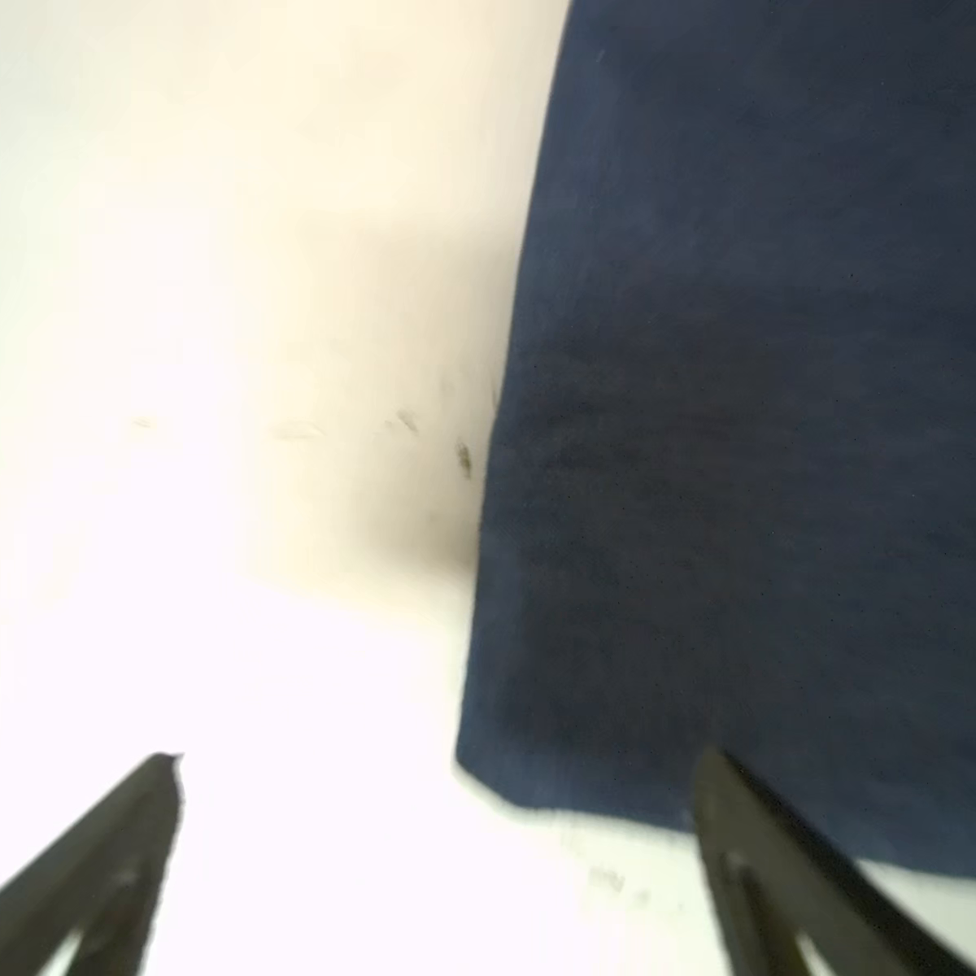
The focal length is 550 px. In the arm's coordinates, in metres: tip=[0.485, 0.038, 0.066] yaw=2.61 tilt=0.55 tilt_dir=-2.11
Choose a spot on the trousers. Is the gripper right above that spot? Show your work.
Trousers: pixel (861, 424)
Going straight down, the gripper lands at: (425, 684)
Offset right in the picture: about 0.104 m
Offset up in the picture: about 0.064 m
Picture right, in the arm's axes = (cos(yaw), sin(yaw)) = (cos(2.61), sin(2.61)) = (-0.862, 0.507)
Picture up, in the arm's axes = (-sin(yaw), cos(yaw)) = (-0.507, -0.862)
Move = offset right * picture right + offset up * picture up = 0.104 * (-0.862, 0.507) + 0.064 * (-0.507, -0.862) = (-0.122, -0.002) m
Target = tip + move = (0.485, 0.038) + (-0.122, -0.002) = (0.363, 0.036) m
Length of the move = sqrt((-0.122)^2 + (-0.002)^2) = 0.122 m
Lined up (within 0.02 m)? 0.122 >= 0.02, so no
